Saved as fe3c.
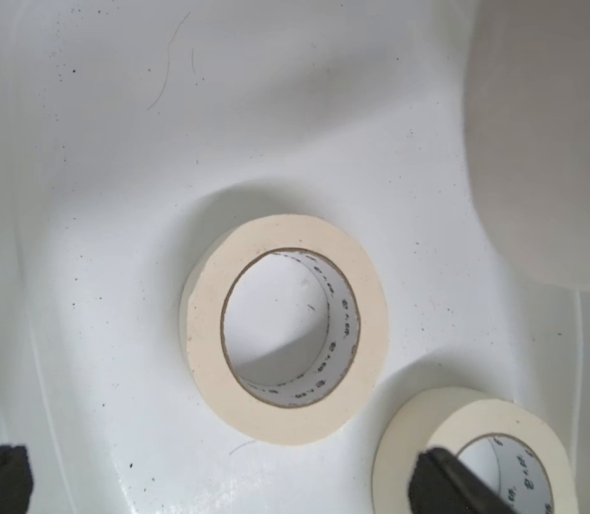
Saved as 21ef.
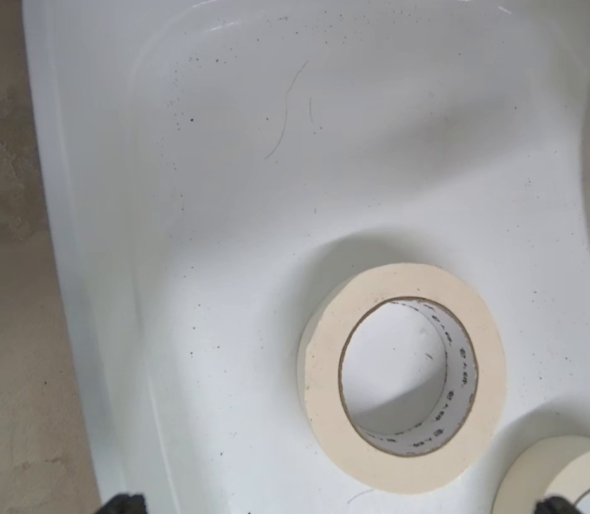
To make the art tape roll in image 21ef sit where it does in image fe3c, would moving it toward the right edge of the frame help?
no
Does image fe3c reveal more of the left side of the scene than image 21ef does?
no
